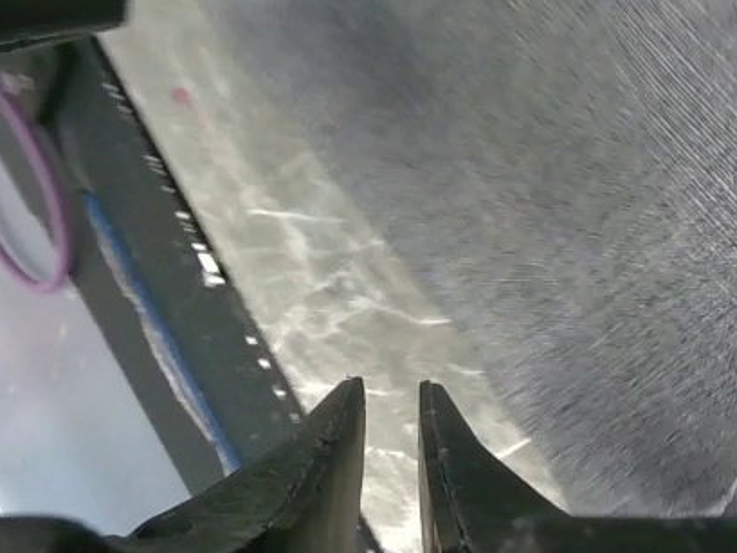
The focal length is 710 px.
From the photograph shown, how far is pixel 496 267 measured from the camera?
203mm

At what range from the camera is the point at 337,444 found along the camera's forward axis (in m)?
0.104

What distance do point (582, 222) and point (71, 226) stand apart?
28.1 centimetres

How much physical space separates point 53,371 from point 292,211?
274 millimetres

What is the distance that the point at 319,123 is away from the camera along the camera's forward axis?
0.780 ft

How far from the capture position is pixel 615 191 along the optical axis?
0.557 feet

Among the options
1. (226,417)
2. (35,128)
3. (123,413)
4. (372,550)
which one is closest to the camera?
(372,550)

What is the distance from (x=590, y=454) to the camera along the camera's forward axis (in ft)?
0.642

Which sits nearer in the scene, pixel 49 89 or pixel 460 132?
pixel 460 132

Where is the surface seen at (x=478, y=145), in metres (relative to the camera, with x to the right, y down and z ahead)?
(0.031, -0.036, 0.197)

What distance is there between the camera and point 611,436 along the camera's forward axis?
188mm

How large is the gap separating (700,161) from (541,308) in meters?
0.060

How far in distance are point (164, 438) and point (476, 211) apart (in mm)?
242

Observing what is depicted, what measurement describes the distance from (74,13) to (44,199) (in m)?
0.229

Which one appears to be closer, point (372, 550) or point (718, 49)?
point (718, 49)

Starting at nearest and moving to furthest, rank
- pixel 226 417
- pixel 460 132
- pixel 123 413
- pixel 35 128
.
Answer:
1. pixel 460 132
2. pixel 226 417
3. pixel 35 128
4. pixel 123 413

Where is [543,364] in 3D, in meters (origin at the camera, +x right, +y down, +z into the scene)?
(0.050, 0.025, 0.200)

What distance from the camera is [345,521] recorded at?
0.354ft

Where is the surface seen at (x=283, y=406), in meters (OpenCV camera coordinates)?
(-0.035, 0.055, 0.298)

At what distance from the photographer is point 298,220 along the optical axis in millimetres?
259

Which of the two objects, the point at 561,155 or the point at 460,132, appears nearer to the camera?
the point at 561,155

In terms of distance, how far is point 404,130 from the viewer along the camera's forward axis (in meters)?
0.214

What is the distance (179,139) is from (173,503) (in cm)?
20.7
